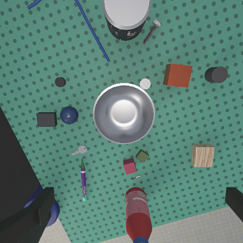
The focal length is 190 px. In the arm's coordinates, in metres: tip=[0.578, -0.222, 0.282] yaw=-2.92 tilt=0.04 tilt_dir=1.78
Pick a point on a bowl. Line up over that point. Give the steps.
Bowl: at (123, 113)
Going straight down, the gripper lands at: (126, 106)
Error right in the image ≈ -0.006 m
Error up in the image ≈ -0.016 m
Image right, in the arm's axes = (cos(yaw), sin(yaw)) = (cos(-2.92), sin(-2.92)) = (-0.976, -0.220)
Image up, in the arm's axes = (-sin(yaw), cos(yaw)) = (0.220, -0.976)
Move = error right × image right + error up × image up = -0.006 × (-0.976, -0.220) + (-0.016) × (0.220, -0.976) = (0.002, 0.017) m
Goal = tip + move = (0.578, -0.222) + (0.002, 0.017) = (0.580, -0.205) m
Length of the move = √(0.002² + 0.017²) = 0.017 m
Already lined up (within 0.02 m)? 0.017 < 0.02, so yes
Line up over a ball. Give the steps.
Ball: at (69, 114)
Going straight down, the gripper lands at: (126, 106)
Error right in the image ≈ -0.120 m
Error up in the image ≈ -0.011 m
Image right, in the arm's axes = (cos(yaw), sin(yaw)) = (cos(-2.92), sin(-2.92)) = (-0.976, -0.220)
Image up, in the arm's axes = (-sin(yaw), cos(yaw)) = (0.220, -0.976)
Move = error right × image right + error up × image up = -0.120 × (-0.976, -0.220) + (-0.011) × (0.220, -0.976) = (0.115, 0.037) m
Goal = tip + move = (0.578, -0.222) + (0.115, 0.037) = (0.693, -0.185) m
Length of the move = √(0.115² + 0.037²) = 0.121 m
Already lined up (within 0.02 m)? 0.121 ≥ 0.02, so no
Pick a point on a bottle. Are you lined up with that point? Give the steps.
Bottle: at (137, 216)
Going straight down, the gripper lands at: (126, 106)
Error right in the image ≈ 0.021 m
Error up in the image ≈ -0.208 m
Image right, in the arm's axes = (cos(yaw), sin(yaw)) = (cos(-2.92), sin(-2.92)) = (-0.976, -0.220)
Image up, in the arm's axes = (-sin(yaw), cos(yaw)) = (0.220, -0.976)
Move = error right × image right + error up × image up = 0.021 × (-0.976, -0.220) + (-0.208) × (0.220, -0.976) = (-0.066, 0.198) m
Goal = tip + move = (0.578, -0.222) + (-0.066, 0.198) = (0.512, -0.024) m
Length of the move = √((-0.066)² + 0.198²) = 0.209 m
Lined up (within 0.02 m)? 0.209 ≥ 0.02, so no
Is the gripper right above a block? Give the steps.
Block: at (142, 156)
Going straight down, the gripper lands at: (126, 106)
Error right in the image ≈ 0.038 m
Error up in the image ≈ -0.115 m
Image right, in the arm's axes = (cos(yaw), sin(yaw)) = (cos(-2.92), sin(-2.92)) = (-0.976, -0.220)
Image up, in the arm's axes = (-sin(yaw), cos(yaw)) = (0.220, -0.976)
Move = error right × image right + error up × image up = 0.038 × (-0.976, -0.220) + (-0.115) × (0.220, -0.976) = (-0.062, 0.104) m
Goal = tip + move = (0.578, -0.222) + (-0.062, 0.104) = (0.516, -0.118) m
Length of the move = √((-0.062)² + 0.104²) = 0.121 m
Lined up (within 0.02 m)? 0.121 ≥ 0.02, so no
